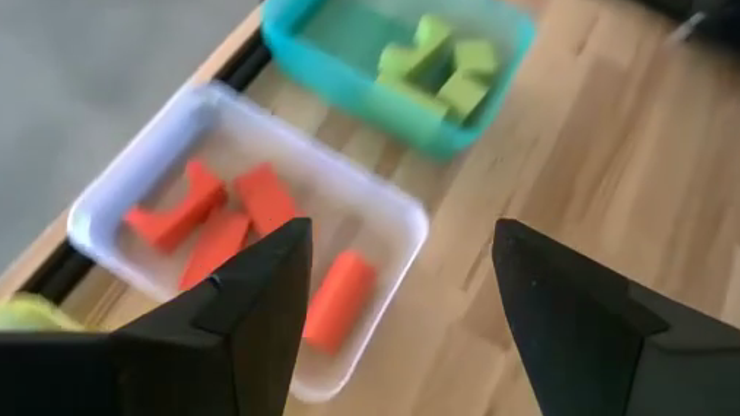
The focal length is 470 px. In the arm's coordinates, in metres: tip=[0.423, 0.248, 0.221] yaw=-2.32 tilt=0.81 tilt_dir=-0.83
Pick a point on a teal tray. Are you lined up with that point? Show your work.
Teal tray: pixel (351, 2)
Where the gripper would land if it went straight down: (357, 341)
Error right in the image ~ -0.010 m
Error up in the image ~ 0.291 m
Image right, in the arm's axes = (cos(yaw), sin(yaw)) = (cos(-2.32), sin(-2.32)) = (-0.681, -0.732)
Image up, in the arm's axes = (-sin(yaw), cos(yaw)) = (0.732, -0.681)
Move = error right * image right + error up * image up = -0.010 * (-0.681, -0.732) + 0.291 * (0.732, -0.681) = (0.220, -0.191) m
New position = tip + move = (0.423, 0.248) + (0.220, -0.191) = (0.643, 0.057) m
Distance to move = sqrt(0.220**2 + (-0.191)**2) = 0.291 m
Lined up (within 0.02 m)? 0.291 >= 0.02, so no
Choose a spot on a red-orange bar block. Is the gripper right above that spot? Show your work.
Red-orange bar block: pixel (162, 228)
Where the gripper would land if it went straight down: (357, 341)
Error right in the image ~ -0.130 m
Error up in the image ~ 0.065 m
Image right, in the arm's axes = (cos(yaw), sin(yaw)) = (cos(-2.32), sin(-2.32)) = (-0.681, -0.732)
Image up, in the arm's axes = (-sin(yaw), cos(yaw)) = (0.732, -0.681)
Move = error right * image right + error up * image up = -0.130 * (-0.681, -0.732) + 0.065 * (0.732, -0.681) = (0.136, 0.051) m
New position = tip + move = (0.423, 0.248) + (0.136, 0.051) = (0.559, 0.299) m
Distance to move = sqrt(0.136**2 + 0.051**2) = 0.145 m
Lined up (within 0.02 m)? 0.145 >= 0.02, so no
